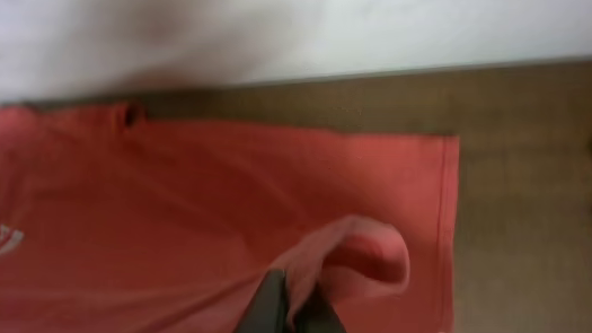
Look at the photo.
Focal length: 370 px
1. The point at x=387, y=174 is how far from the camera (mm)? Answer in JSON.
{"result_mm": 404}
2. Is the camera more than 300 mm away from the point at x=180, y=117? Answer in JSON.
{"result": true}
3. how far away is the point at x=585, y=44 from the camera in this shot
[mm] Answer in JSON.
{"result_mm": 365}
